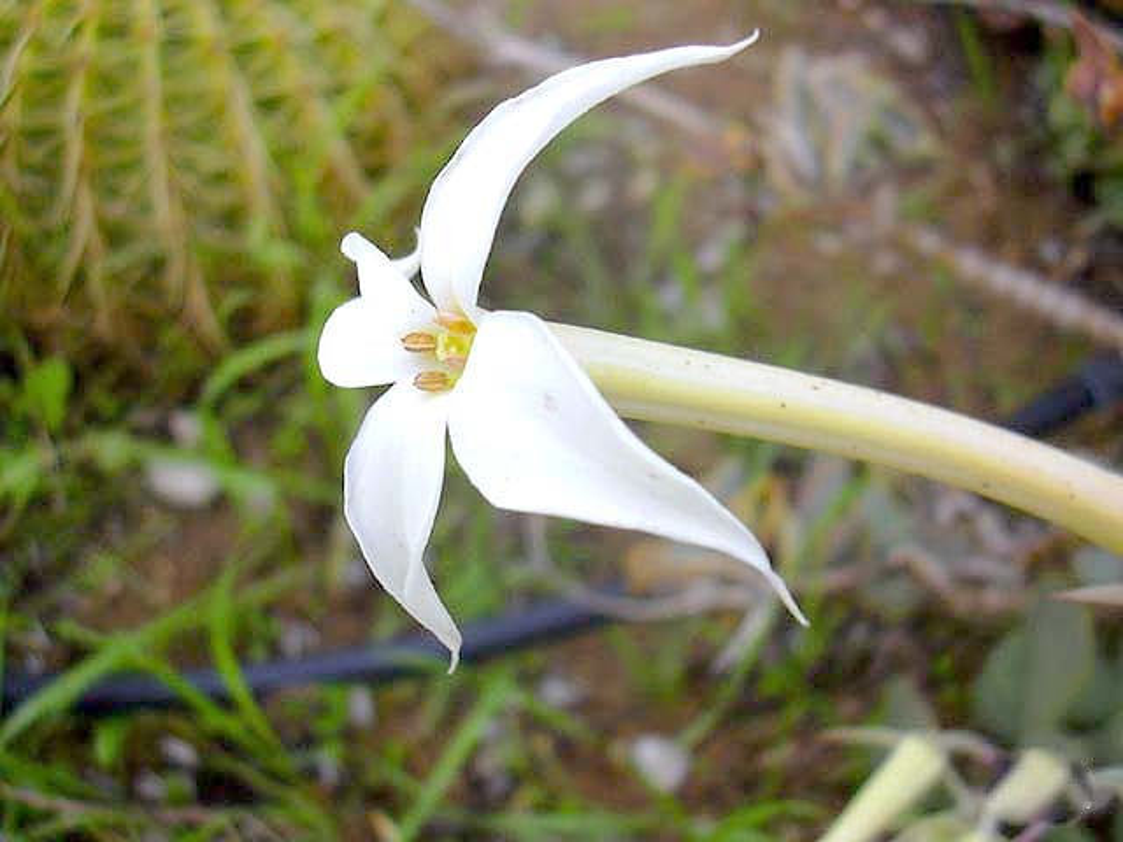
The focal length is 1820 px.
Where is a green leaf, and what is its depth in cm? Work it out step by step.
Pixel: (1036, 674)
Endpoints: (997, 735), (1078, 607)
Size in pixels = √((1078 − 997)² + (735 − 607)²) = 151 px
Real size ≈ 2.6 cm
Depth = focal length × real size ÷ size in pixels = 1820 × 2.6 ÷ 151 = 31.3 cm
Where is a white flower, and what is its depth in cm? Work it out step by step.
Pixel: (493, 371)
Endpoints: (457, 655), (504, 102)
Size in pixels = √((504 − 457)² + (655 − 102)²) = 555 px
Real size ≈ 7.0 cm
Depth = focal length × real size ÷ size in pixels = 1820 × 7.0 ÷ 555 = 23.0 cm
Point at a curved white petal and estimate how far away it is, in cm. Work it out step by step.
Pixel: (576, 446)
Endpoints: (464, 372), (804, 621)
Size in pixels = √((804 − 464)² + (621 − 372)²) = 421 px
Real size ≈ 4.8 cm
Depth = focal length × real size ÷ size in pixels = 1820 × 4.8 ÷ 421 = 20.8 cm
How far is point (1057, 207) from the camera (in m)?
0.467
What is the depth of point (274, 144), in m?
0.421
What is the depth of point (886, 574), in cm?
38.5
